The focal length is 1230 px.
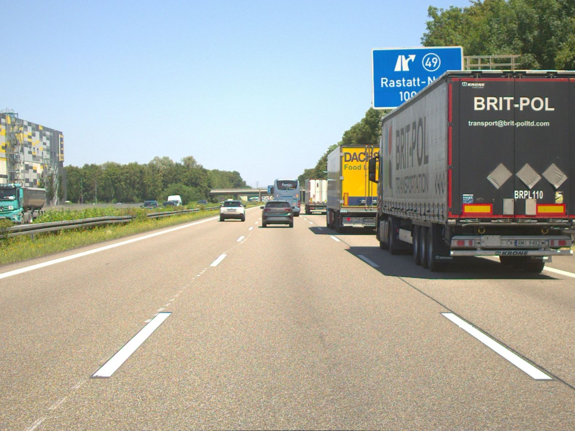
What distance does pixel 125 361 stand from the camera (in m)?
11.7

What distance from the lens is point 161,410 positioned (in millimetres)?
8972

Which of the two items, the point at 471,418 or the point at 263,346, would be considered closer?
the point at 471,418

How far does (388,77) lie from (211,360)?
46470mm

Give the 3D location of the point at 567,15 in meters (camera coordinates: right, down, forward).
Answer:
(14.71, -10.42, 64.61)

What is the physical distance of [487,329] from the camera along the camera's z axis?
48.6 feet

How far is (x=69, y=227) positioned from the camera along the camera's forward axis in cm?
4437

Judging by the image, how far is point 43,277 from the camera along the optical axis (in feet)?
78.4

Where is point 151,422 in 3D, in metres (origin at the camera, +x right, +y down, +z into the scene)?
(-0.94, 1.43, 8.57)

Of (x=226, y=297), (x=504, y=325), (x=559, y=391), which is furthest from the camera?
(x=226, y=297)

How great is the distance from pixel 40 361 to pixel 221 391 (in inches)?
101

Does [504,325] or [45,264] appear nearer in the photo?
[504,325]

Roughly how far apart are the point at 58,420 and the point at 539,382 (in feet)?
13.5

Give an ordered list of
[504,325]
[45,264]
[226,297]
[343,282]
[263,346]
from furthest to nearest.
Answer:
[45,264]
[343,282]
[226,297]
[504,325]
[263,346]

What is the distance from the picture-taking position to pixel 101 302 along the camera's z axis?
59.8 feet

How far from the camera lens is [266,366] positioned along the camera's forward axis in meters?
11.4

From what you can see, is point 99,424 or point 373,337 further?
point 373,337

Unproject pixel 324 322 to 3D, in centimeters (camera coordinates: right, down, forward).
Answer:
(47, 134, 1552)

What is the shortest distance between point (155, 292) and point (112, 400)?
10.7m

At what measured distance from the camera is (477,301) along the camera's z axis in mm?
18689

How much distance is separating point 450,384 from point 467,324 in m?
4.97

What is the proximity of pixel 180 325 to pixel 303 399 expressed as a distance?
561 centimetres

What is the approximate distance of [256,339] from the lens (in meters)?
13.7
